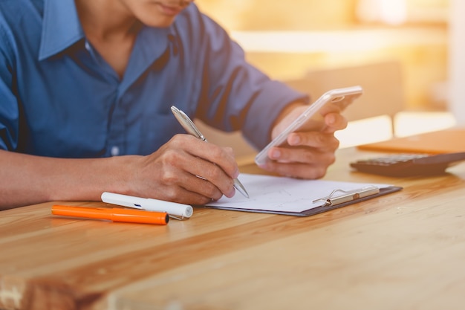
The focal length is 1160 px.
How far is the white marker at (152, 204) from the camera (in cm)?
132.0
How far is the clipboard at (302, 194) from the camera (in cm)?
137.5
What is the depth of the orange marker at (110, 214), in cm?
129.1
